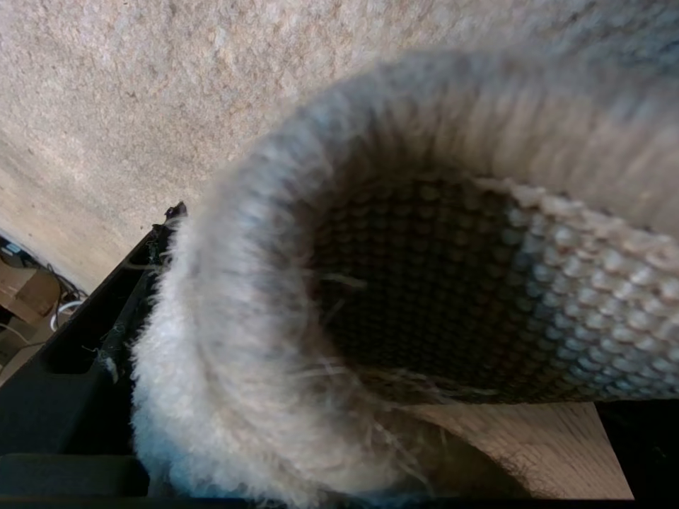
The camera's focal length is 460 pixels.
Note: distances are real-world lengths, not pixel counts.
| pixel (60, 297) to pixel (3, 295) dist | 0.14 m |
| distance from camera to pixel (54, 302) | 1.39 m |
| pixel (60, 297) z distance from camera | 1.37 m |
